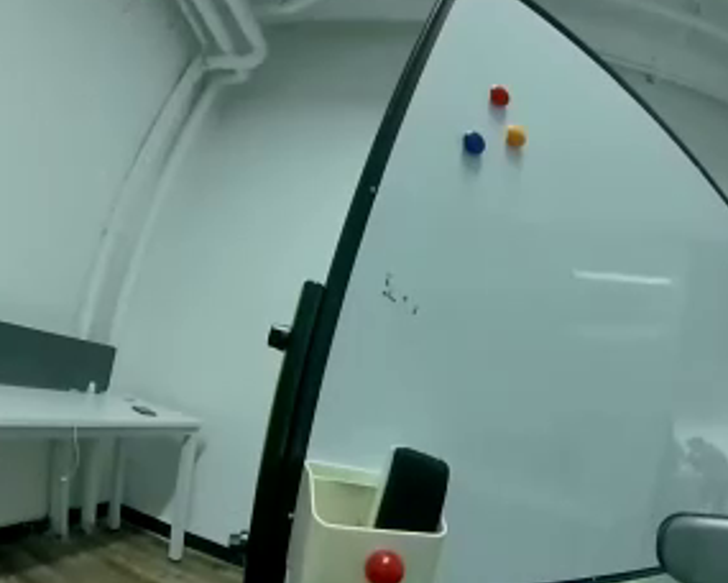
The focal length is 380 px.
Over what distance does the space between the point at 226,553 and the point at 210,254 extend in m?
1.607

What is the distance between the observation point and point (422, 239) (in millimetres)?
437

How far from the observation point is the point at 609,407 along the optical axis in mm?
481

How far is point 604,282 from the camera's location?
0.515 meters

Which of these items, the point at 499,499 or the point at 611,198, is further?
the point at 611,198

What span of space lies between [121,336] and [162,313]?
28.9 cm

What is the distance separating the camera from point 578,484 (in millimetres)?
443

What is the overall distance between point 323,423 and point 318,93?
2.476m

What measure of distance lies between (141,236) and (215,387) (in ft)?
3.213

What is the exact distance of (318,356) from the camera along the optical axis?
380mm

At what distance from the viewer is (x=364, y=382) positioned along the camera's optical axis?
39.0 cm

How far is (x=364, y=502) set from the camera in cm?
31.9

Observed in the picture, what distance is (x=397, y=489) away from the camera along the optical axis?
0.968 ft

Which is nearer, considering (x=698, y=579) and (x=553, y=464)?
(x=698, y=579)

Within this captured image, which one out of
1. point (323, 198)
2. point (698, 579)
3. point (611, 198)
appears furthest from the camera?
point (323, 198)

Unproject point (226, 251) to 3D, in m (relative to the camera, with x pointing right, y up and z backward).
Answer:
(-0.751, 0.230, -2.228)

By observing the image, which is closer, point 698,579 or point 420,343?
point 698,579

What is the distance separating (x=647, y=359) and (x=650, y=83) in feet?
8.244

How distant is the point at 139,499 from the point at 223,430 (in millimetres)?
714

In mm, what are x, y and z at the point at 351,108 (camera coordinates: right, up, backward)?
(-106, 1078, -2362)

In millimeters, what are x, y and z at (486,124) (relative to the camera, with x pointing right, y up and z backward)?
(146, 223, -492)

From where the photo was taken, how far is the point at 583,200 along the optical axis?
0.525m

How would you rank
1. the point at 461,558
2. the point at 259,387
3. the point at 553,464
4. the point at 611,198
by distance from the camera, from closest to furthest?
the point at 461,558, the point at 553,464, the point at 611,198, the point at 259,387
